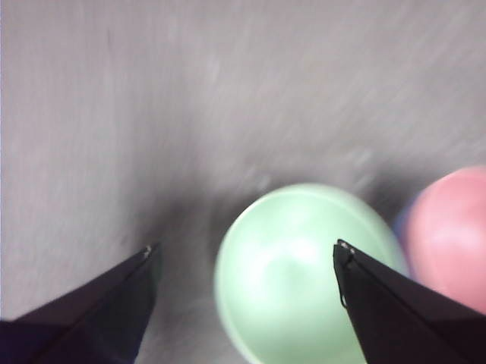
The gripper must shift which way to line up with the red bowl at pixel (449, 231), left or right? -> right
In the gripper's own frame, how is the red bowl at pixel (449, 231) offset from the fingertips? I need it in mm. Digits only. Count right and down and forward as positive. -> [186, 84, 172]
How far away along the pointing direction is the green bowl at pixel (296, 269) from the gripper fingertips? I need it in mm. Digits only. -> 168
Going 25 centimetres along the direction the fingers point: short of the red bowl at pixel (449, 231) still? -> no
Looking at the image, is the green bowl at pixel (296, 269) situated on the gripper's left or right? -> right
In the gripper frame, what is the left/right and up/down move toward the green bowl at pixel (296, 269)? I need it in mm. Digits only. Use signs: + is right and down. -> [46, 124]
